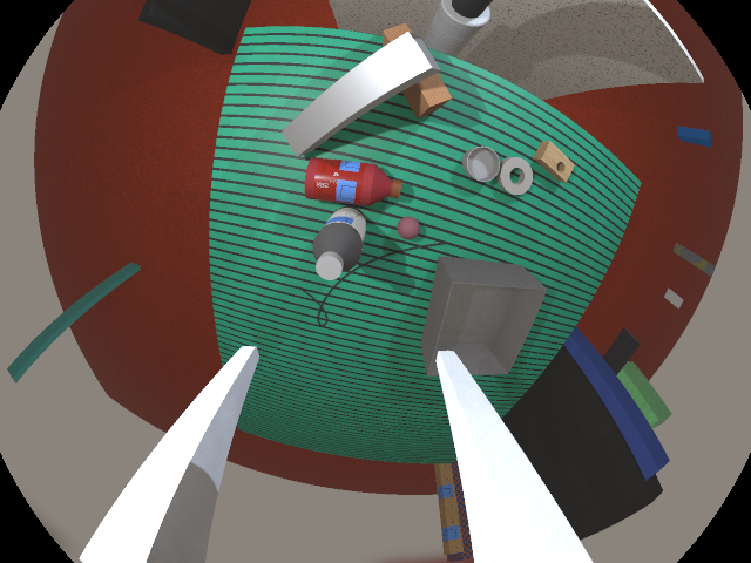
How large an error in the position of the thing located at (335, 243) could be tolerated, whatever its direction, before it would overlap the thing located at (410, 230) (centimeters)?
5.3 centimetres

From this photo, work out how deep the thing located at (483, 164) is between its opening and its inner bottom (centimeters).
2.2 centimetres

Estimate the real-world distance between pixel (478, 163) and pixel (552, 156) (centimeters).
14.8 centimetres

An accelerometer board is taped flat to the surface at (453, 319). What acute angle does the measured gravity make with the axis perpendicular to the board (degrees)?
0°

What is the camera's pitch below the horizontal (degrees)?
62°

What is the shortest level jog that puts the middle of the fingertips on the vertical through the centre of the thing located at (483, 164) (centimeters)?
20.8 centimetres

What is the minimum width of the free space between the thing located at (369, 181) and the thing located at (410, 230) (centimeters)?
3.8 centimetres

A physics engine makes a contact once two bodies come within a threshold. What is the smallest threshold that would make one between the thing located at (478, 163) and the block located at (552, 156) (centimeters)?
8.8 centimetres

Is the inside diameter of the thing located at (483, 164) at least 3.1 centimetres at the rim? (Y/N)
Y

